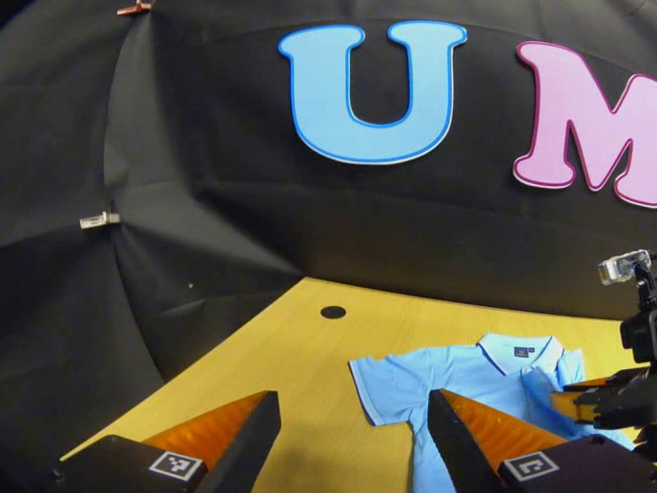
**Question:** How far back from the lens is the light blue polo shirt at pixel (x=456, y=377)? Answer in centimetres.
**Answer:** 39.2 centimetres.

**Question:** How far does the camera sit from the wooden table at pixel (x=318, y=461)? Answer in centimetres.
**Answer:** 26.2 centimetres.

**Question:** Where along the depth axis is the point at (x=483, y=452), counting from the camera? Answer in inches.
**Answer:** 2.8 inches.

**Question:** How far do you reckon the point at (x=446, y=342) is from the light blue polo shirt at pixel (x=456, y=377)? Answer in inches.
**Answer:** 3.9 inches.

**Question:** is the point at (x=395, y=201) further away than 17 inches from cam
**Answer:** Yep.

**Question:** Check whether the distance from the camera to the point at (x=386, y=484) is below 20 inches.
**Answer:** Yep.

